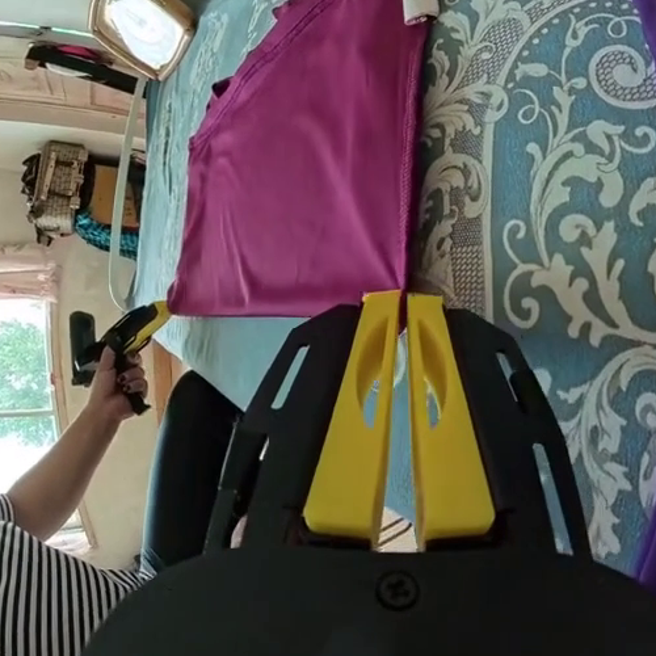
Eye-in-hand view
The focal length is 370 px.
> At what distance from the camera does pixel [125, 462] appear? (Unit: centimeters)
400.8 centimeters.
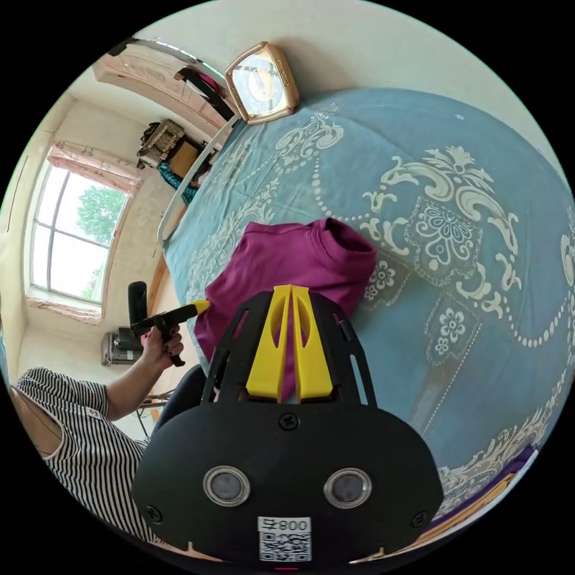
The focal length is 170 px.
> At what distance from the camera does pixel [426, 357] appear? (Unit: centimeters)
19.2 centimeters.
